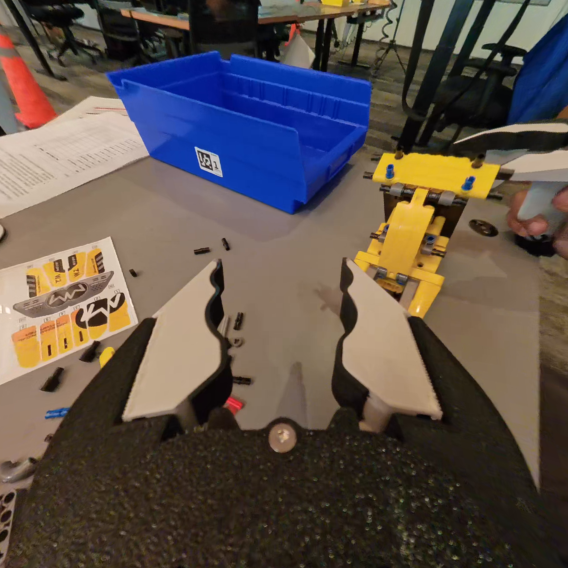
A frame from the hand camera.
> Does the spot at (514, 50) lie beyond 2.4 metres of the camera?
No.
> Does the spot at (95, 30) lie beyond 8 metres of the camera?
No.
> Does the spot at (190, 246) lie beyond 0.2 metres of the camera?
Yes.
> Does the spot at (516, 79) lie beyond 0.6 metres of the camera?
Yes.
> Does the spot at (64, 72) lie beyond 5.7 metres of the camera?
No.
> Does the spot at (130, 179) lie beyond 0.6 metres of the camera?
No.
> distance from camera to the spot at (192, 251)?
~0.26 metres.
> Could you tell me how far apart the spot at (516, 79) and the spot at (192, 251) really are?
~1.96 metres.
